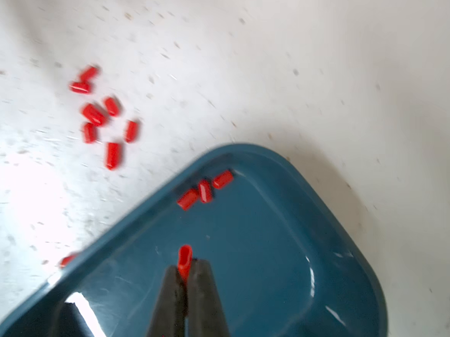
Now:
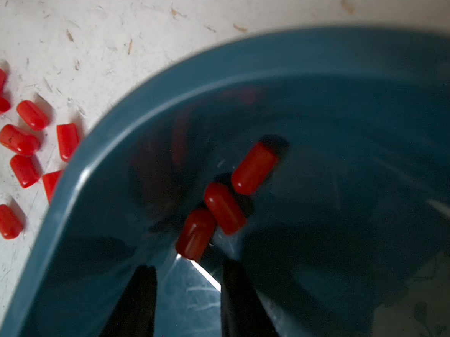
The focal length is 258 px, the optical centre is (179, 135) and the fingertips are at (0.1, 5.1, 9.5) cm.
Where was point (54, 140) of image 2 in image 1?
[118, 126]
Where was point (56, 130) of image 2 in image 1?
[124, 122]
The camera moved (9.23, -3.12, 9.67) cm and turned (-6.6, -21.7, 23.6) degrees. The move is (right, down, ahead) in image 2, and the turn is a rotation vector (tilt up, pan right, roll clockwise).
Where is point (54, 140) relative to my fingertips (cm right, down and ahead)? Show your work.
Same point in image 1: (118, 126)
Lens distortion: small
Corrected for the turn = (118, 126) rotated by (6.6, 21.7, -23.6) degrees = (210, 102)
Parallax in x = 210 - 54 = 156 px
Pixels from centre = 210 - 179 = 31 px
Depth = (focal length * move right - pixels from centre * move ahead) / parallax = (258 * 9.23 - 31 * 9.67) / 156 = (2381.34 - 299.77) / 156 = 2081.57 / 156 = 13.3 cm
Right of the camera = (x - centre x) * depth / focal length = (54 - 179) * 13.3 / 258 = -6.4 cm
Down from the camera = (y - centre y) * depth / focal length = (140 - 135) * 13.3 / 258 = 0.3 cm
From the fingertips = (right, down, depth) - fingertips = (-6.4, 0.3, 13.3) - (0.1, 5.1, 9.5) = (-6.5, -4.8, 3.8) cm
If I closed now, would that point be between the fingertips? no
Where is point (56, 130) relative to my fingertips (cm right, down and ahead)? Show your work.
Same point in image 1: (124, 122)
Lens distortion: small
Corrected for the turn = (124, 122) rotated by (6.6, 21.7, -23.6) degrees = (213, 96)
Parallax in x = 213 - 56 = 157 px
Pixels from centre = 213 - 179 = 34 px
Depth = (focal length * move right - pixels from centre * move ahead) / parallax = (258 * 9.23 - 34 * 9.67) / 157 = (2381.34 - 328.78) / 157 = 2052.56 / 157 = 13.1 cm
Right of the camera = (x - centre x) * depth / focal length = (56 - 179) * 13.1 / 258 = -6.2 cm
Down from the camera = (y - centre y) * depth / focal length = (130 - 135) * 13.1 / 258 = -0.3 cm
From the fingertips = (right, down, depth) - fingertips = (-6.2, -0.3, 13.1) - (0.1, 5.1, 9.5) = (-6.3, -5.4, 3.6) cm
If I closed now, would that point be between the fingertips? no
